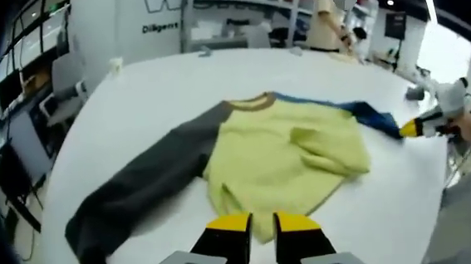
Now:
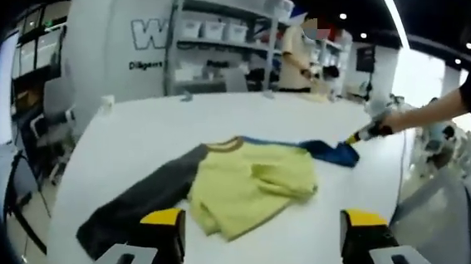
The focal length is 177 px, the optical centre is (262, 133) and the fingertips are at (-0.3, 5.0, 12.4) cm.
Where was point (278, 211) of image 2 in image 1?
[328, 195]
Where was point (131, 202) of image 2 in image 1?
[131, 184]
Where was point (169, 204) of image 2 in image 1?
[179, 186]
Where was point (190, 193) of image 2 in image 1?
[207, 170]
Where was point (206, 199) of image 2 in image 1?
[229, 178]
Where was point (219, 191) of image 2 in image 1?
[247, 165]
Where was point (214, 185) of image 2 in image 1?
[240, 157]
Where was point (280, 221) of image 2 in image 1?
[331, 208]
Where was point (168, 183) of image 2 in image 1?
[177, 155]
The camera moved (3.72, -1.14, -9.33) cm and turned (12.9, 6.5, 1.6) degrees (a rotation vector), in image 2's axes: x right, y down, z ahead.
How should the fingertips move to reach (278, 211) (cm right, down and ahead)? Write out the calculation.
In image 1: (328, 195)
Lens distortion: too large to triangulate
Estimated depth ≈ 30.0 cm
Right of the camera ≈ 2.9 cm
Down from the camera ≈ 14.1 cm
From the fingertips = (right, down, depth) − fingertips = (2.9, 14.1, 30.0) − (-0.3, 5.0, 12.4) = (3.2, 9.1, 17.6) cm
Between the fingers? no
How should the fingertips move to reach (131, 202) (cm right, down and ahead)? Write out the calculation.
In image 1: (131, 184)
Lens distortion: too large to triangulate
Estimated depth ≈ 23.1 cm
Right of the camera ≈ -23.2 cm
Down from the camera ≈ 12.0 cm
From the fingertips = (right, down, depth) − fingertips = (-23.2, 12.0, 23.1) − (-0.3, 5.0, 12.4) = (-22.9, 7.0, 10.7) cm
Between the fingers? no
